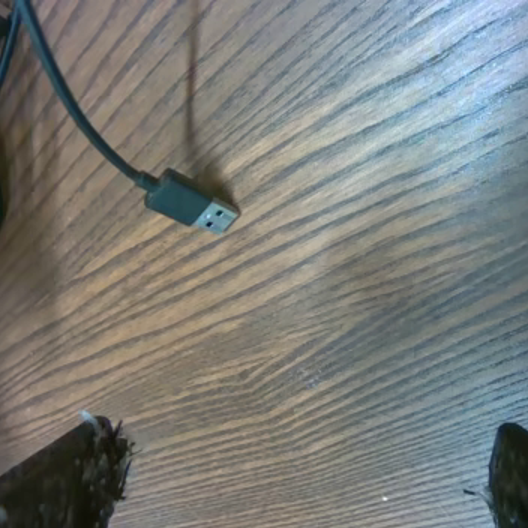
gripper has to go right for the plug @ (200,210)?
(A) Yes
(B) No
(B)
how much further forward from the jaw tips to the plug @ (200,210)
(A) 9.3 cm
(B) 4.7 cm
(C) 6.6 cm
(A)
